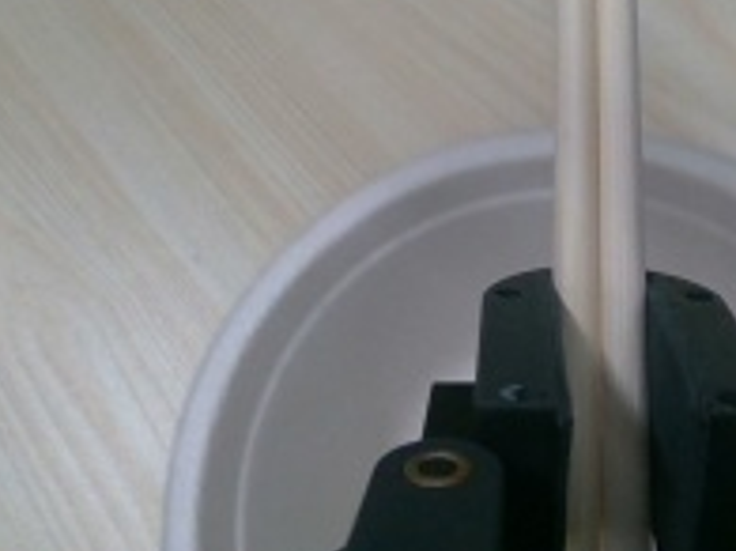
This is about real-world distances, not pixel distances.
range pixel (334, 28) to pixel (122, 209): 7 centimeters.
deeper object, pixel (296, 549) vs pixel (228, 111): Pixel (228, 111).
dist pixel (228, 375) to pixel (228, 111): 10 centimeters.
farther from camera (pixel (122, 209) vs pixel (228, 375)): Pixel (122, 209).
